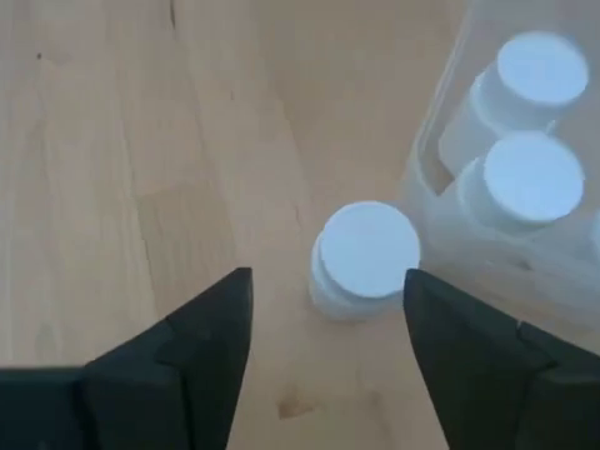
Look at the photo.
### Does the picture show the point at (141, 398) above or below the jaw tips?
Below

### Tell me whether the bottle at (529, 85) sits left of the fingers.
No

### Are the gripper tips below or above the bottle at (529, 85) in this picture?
Below

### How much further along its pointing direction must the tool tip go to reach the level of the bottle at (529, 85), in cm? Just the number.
7.5

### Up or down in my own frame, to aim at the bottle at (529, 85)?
up

